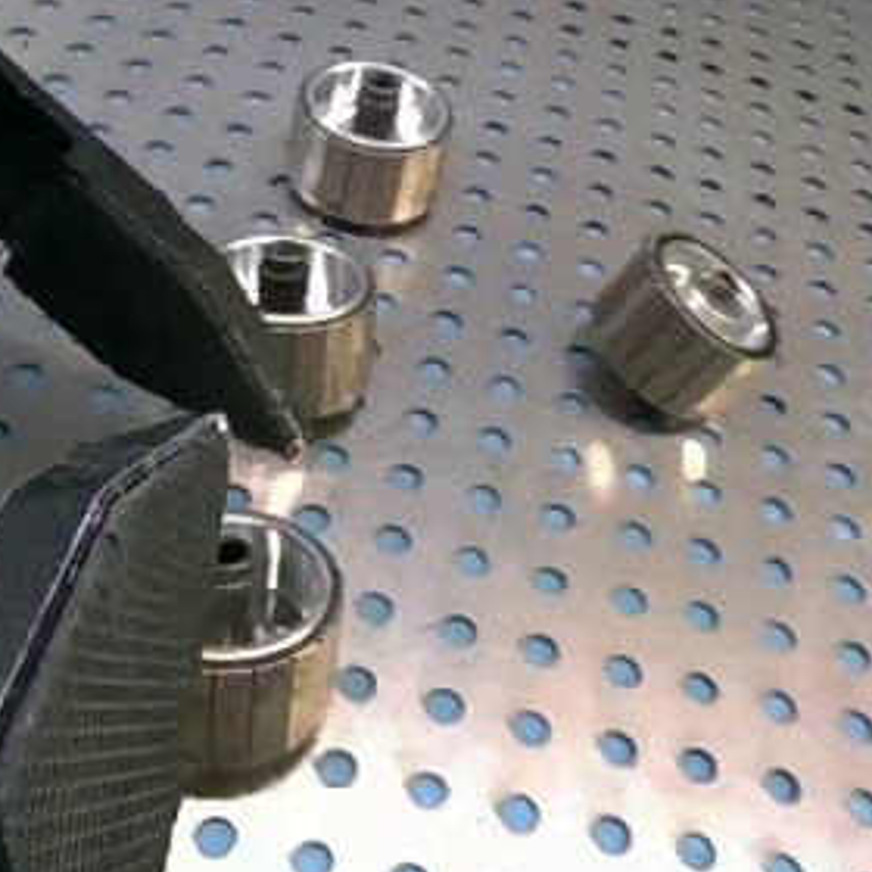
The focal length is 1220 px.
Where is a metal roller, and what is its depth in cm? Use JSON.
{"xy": [680, 325], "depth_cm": 24.6}
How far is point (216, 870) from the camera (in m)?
0.178
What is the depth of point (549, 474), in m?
0.246
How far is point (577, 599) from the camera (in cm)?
22.7
